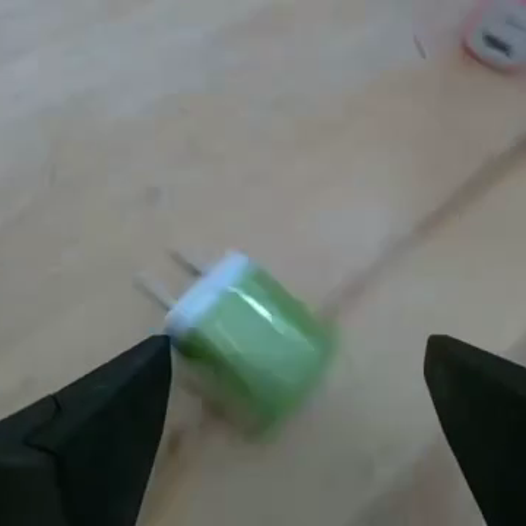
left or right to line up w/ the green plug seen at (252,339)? left
